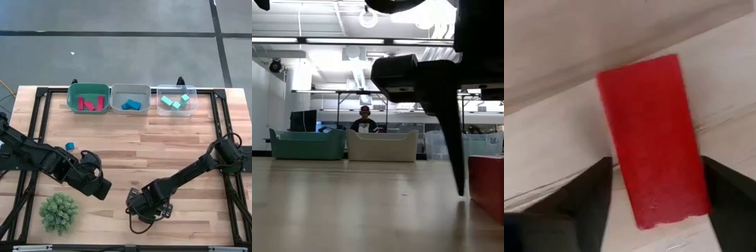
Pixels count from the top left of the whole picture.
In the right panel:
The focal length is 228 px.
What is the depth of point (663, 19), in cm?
10.2
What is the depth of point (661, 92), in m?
0.078
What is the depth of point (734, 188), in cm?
7.2
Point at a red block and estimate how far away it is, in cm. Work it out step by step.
Pixel: (653, 141)
Endpoints: (636, 63), (675, 222)
Span in pixels = √((675 - 636)² + (222 - 63)²) = 164 px
Physical span ≈ 6.0 cm
Distance from the camera = focal length · physical span / span in pixels = 228 · 6.0 / 164 = 8.3 cm
